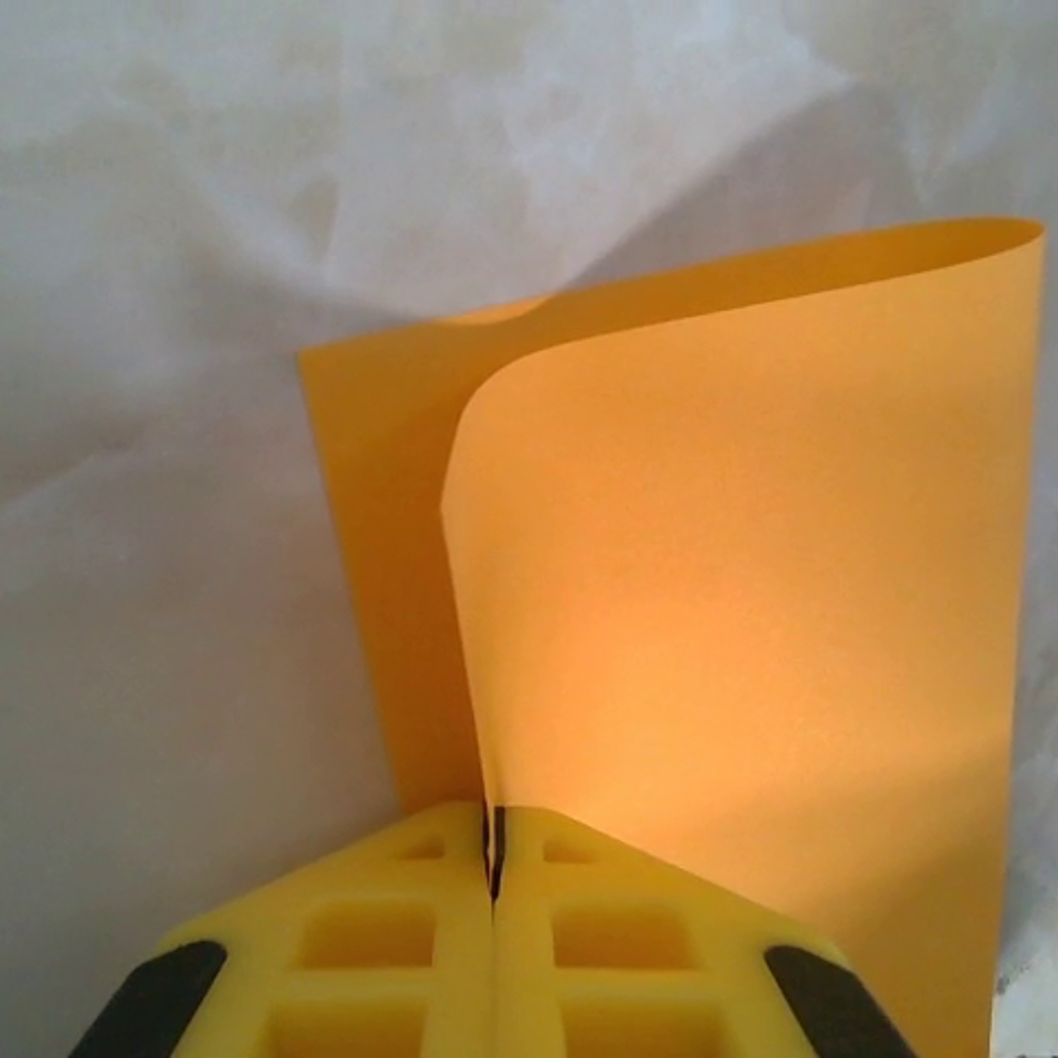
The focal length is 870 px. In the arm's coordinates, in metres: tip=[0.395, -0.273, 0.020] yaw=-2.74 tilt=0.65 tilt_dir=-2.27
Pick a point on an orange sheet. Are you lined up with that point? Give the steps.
Orange sheet: at (735, 512)
Where the gripper would land if it went straight down: (479, 840)
Offset right in the image ≈ 0.035 m
Offset up in the image ≈ 0.035 m
Image right, in the arm's axes = (cos(yaw), sin(yaw)) = (cos(-2.74), sin(-2.74)) = (-0.920, -0.391)
Image up, in the arm's axes = (-sin(yaw), cos(yaw)) = (0.391, -0.920)
Move = offset right × image right + offset up × image up = 0.035 × (-0.920, -0.391) + 0.035 × (0.391, -0.920) = (-0.019, -0.046) m
Goal = tip + move = (0.395, -0.273) + (-0.019, -0.046) = (0.376, -0.319) m
Length of the move = √((-0.019)² + (-0.046)²) = 0.050 m
Lined up (within 0.02 m)? 0.050 ≥ 0.02, so no
